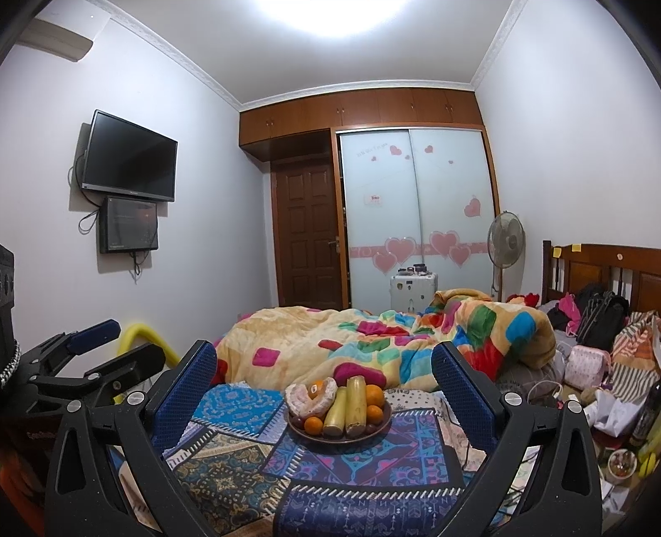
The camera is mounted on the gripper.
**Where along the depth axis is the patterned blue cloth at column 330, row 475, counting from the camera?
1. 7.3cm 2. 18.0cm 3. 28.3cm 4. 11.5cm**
3

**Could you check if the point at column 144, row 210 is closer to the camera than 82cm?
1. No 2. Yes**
1

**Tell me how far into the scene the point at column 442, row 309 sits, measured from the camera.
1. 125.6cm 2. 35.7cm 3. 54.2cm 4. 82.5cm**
1

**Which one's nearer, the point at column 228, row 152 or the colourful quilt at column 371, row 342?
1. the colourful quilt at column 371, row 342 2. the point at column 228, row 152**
1

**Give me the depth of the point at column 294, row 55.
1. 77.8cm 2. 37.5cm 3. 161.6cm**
3

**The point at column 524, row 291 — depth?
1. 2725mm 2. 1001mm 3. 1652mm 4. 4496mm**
3

